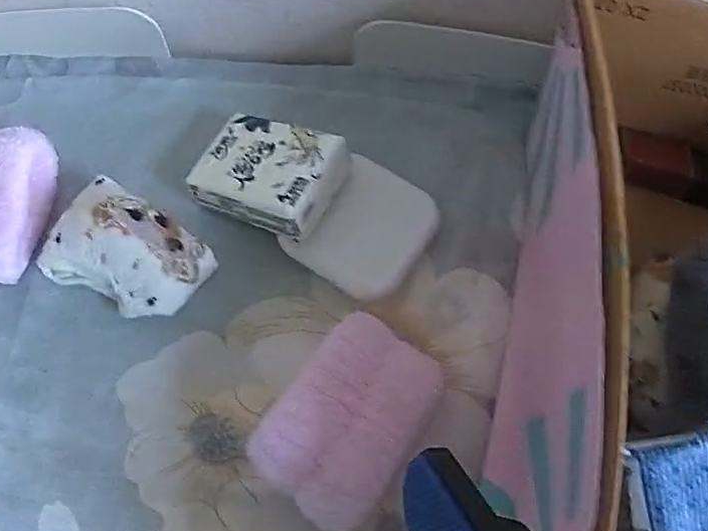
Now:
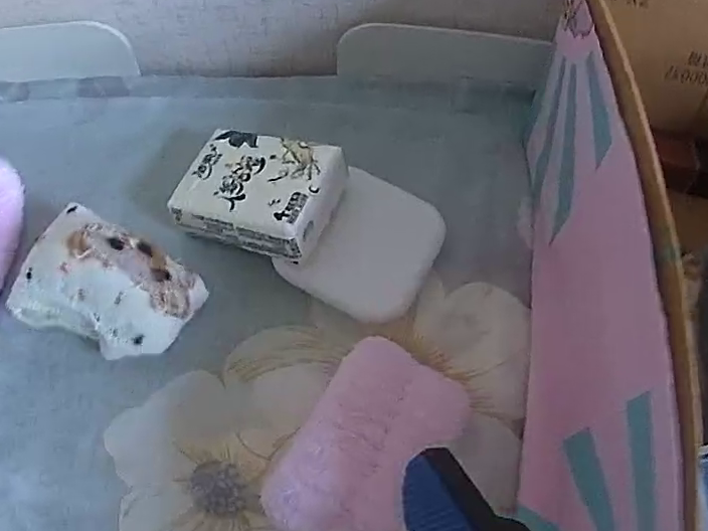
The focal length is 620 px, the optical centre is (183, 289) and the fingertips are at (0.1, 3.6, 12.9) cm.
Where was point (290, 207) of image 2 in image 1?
[292, 190]
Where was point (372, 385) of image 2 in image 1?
[354, 356]
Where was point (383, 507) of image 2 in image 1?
[353, 468]
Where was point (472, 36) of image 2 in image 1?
[481, 37]
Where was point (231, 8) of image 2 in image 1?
[254, 0]
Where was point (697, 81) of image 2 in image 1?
[696, 94]
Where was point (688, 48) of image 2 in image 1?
[687, 62]
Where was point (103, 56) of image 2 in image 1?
[135, 38]
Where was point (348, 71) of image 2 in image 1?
[363, 63]
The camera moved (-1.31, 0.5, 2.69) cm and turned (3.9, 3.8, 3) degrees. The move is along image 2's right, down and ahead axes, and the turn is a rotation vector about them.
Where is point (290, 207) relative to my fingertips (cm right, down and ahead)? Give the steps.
Match in image 1: (292, 190)
Lens distortion: small
With the camera's turn undone = (292, 190) rotated by (-3.9, -3.8, -3) degrees = (245, 229)
Shift in x = 245 - 290 = -45 px
Pixels from centre = 245 - 183 = 62 px
Depth = (focal length * move right - pixels from centre * move ahead) / shift = (620 * (-1.31) - 62 * 2.69) / (-45) = (-812.2 - 166.78) / (-45) = -978.98 / (-45) = 21.8 cm
Right of the camera = (x - centre x) * depth / focal length = (290 - 183) * 21.8 / 620 = 3.8 cm
Down from the camera = (y - centre y) * depth / focal length = (207 - 289) * 21.8 / 620 = -2.9 cm
Offset = (right, down, depth) - fingertips = (3.8, -2.9, 21.8) - (0.1, 3.6, 12.9) = (3.7, -6.5, 8.9) cm
Is that point where the fingertips would close? no
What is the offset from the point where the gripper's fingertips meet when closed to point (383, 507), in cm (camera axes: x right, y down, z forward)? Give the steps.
Match in image 1: (353, 468)
Lens distortion: too large to triangulate
Depth by eye: about 17.3 cm
Right of the camera: about 6.1 cm
Down from the camera: about 6.6 cm
Offset = (right, down, depth) - fingertips = (6.1, 6.6, 17.3) - (0.1, 3.6, 12.9) = (6.0, 3.0, 4.4) cm
Is that point where the fingertips would close? no
